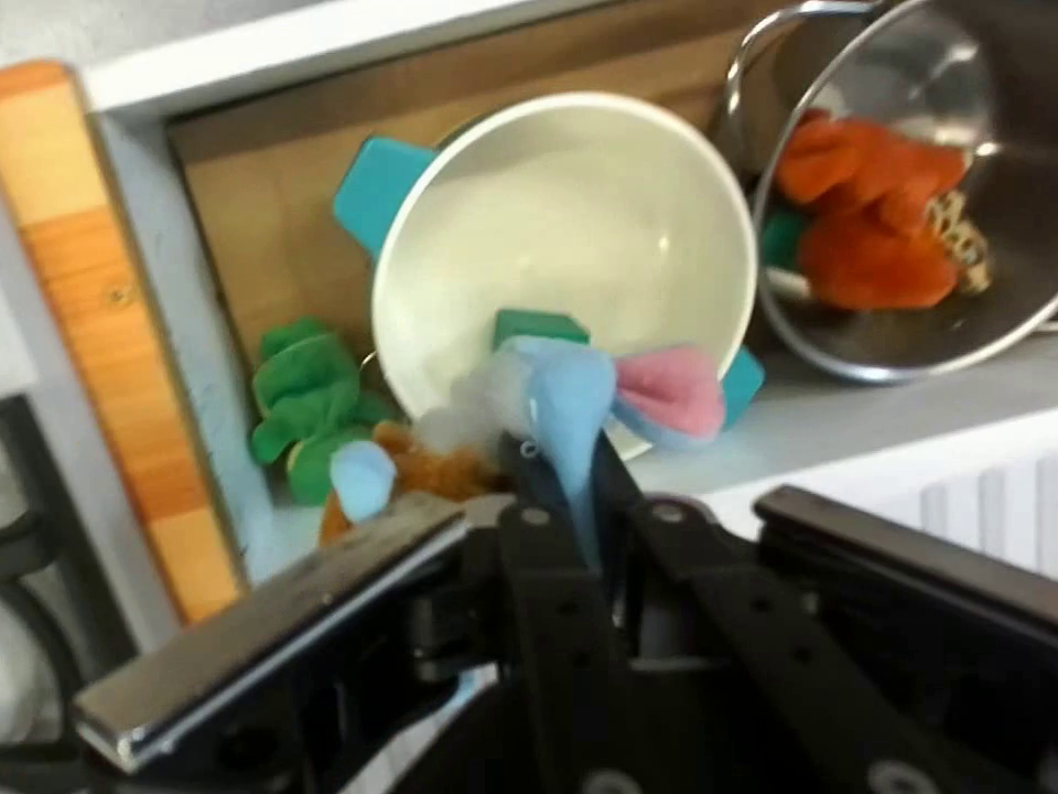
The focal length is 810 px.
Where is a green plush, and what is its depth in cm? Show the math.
Location: (322, 411)
Opposite edges: (255, 457), (353, 359)
Span in pixels = √((353 - 255)² + (457 - 359)²) = 139 px
Physical span ≈ 5.2 cm
Distance from the camera = focal length × physical span / span in pixels = 810 × 5.2 / 139 = 30.3 cm
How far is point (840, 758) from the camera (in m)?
0.073
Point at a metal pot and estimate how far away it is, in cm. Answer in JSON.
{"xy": [997, 78], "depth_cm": 28.4}
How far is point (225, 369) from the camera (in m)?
0.288
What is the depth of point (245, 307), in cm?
30.8
